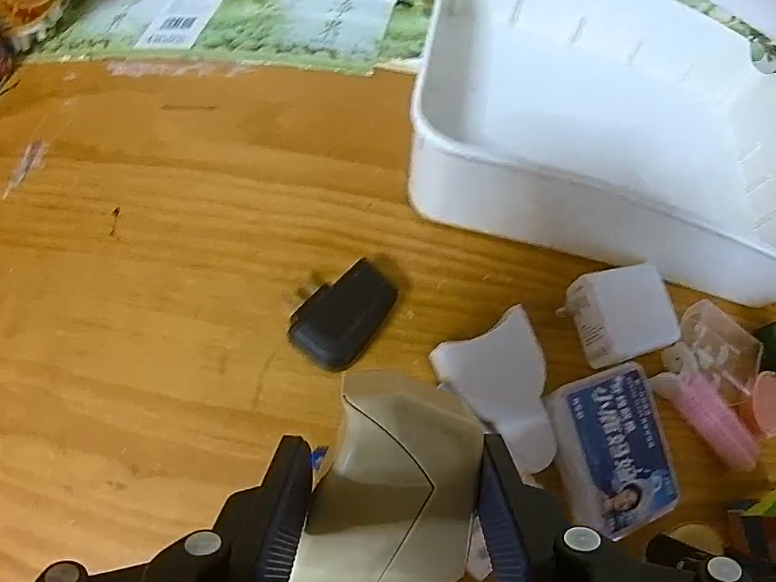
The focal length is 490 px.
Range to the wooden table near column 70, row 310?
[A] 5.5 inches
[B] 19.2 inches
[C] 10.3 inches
[C]
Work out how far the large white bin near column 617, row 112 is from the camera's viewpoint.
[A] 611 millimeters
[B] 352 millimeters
[B]
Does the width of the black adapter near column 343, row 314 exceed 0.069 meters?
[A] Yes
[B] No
[B]
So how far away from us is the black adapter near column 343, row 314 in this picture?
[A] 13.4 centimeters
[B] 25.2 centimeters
[B]
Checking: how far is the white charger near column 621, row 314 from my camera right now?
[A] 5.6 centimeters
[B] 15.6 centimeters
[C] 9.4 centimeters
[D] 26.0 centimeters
[D]
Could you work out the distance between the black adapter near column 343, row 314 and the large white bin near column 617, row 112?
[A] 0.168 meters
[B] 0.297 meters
[B]
